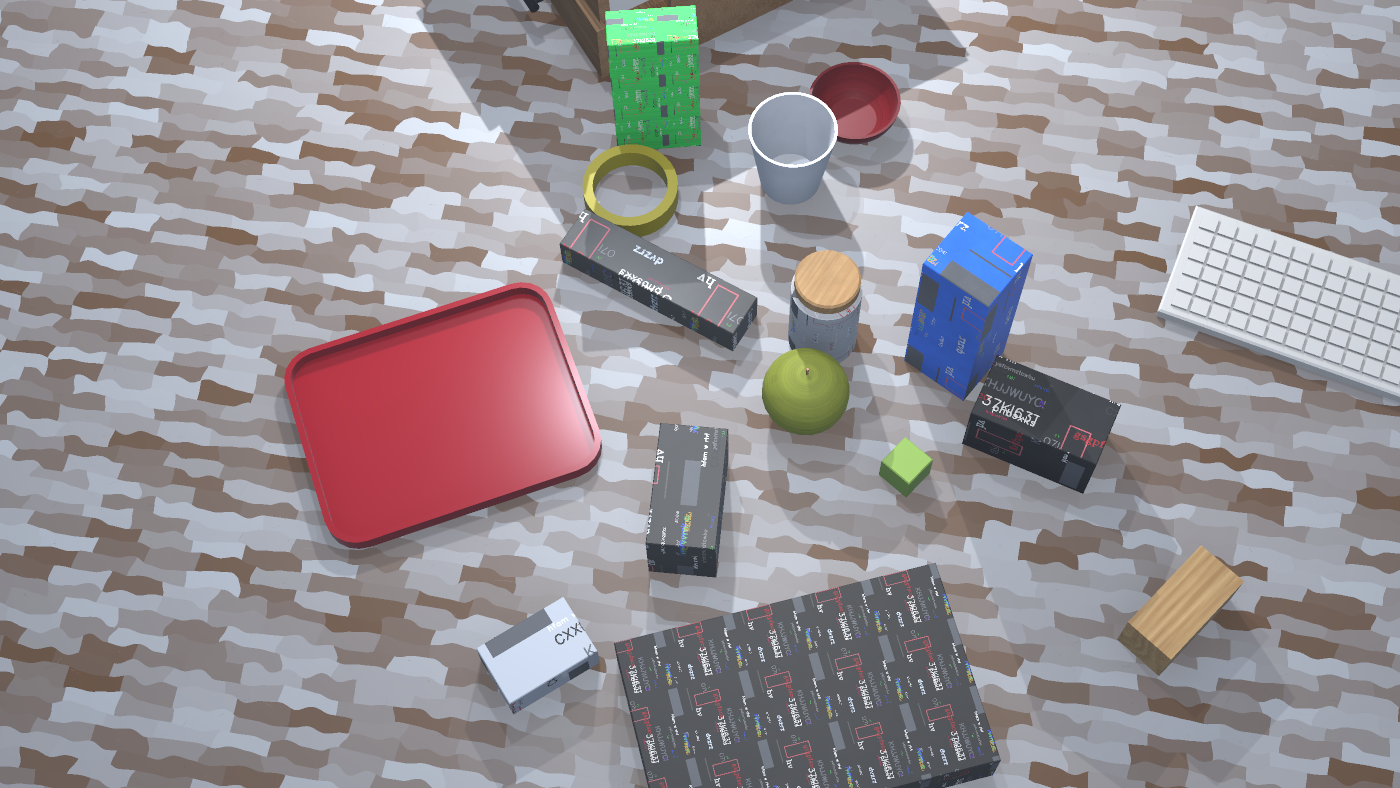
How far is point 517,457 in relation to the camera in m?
1.740

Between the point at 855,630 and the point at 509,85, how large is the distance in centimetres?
70.8

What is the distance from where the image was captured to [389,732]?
163.1 cm

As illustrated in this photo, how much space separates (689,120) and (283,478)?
537mm

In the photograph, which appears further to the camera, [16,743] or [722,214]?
[722,214]

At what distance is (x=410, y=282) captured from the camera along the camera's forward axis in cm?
182.7

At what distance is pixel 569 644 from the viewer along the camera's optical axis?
162.7 centimetres

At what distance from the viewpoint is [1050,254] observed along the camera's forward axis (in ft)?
6.004

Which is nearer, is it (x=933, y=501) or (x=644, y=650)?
(x=644, y=650)

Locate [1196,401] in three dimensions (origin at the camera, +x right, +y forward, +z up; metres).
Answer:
(0.478, 1.758, -0.007)

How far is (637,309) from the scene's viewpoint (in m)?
1.810

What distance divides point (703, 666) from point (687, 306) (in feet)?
1.201

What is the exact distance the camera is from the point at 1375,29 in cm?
194.1

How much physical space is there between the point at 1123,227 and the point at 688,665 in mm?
645

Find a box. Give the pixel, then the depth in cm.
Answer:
[655, 76], 177.4 cm

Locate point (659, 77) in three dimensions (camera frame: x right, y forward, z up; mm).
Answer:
(-39, 1776, 308)

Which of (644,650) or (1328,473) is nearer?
(644,650)

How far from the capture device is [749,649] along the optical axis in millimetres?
1602
